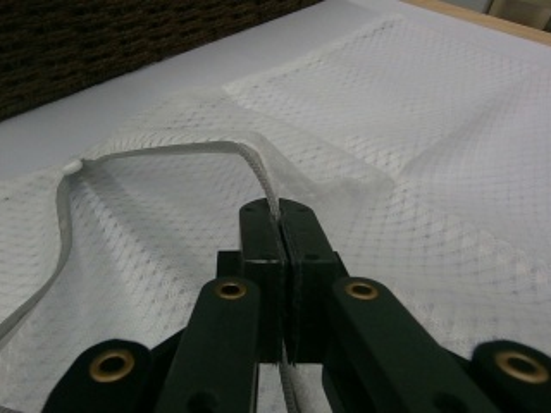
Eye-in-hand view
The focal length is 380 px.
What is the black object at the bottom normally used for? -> It is used for gripping and holding things.
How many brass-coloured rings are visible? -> Four rings.
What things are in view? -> A black gripper, white mesh fabric with a trimmed edge, and a dark brown woven object on a white surface.
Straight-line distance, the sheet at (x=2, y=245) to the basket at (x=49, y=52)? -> 13.8 cm
